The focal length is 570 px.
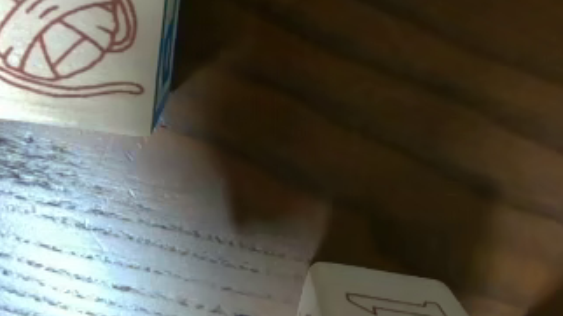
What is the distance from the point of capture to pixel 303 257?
0.119m

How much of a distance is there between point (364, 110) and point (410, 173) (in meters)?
0.016

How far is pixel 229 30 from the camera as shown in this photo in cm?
10.4

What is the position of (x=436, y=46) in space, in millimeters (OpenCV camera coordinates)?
(28, -21, 108)

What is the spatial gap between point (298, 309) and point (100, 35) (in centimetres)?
7.5

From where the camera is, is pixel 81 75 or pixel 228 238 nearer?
pixel 81 75

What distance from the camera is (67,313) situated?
0.118m

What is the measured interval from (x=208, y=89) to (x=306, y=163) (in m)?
0.024

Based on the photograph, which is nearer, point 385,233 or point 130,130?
point 130,130

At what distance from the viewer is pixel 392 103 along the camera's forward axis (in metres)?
0.111

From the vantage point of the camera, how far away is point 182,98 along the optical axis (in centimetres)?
10.6

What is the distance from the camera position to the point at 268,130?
11.0 centimetres

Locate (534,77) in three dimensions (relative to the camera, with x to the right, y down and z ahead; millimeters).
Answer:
(47, -15, 112)

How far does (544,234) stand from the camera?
122 millimetres

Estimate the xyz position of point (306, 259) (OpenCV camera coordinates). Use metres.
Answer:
(0.005, 0.021, 0.119)

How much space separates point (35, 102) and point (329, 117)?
0.056 meters

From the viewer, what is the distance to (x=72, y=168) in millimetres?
108

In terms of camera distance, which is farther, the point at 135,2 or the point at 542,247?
the point at 542,247

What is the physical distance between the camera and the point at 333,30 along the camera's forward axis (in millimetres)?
105

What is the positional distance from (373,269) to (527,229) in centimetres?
3.2
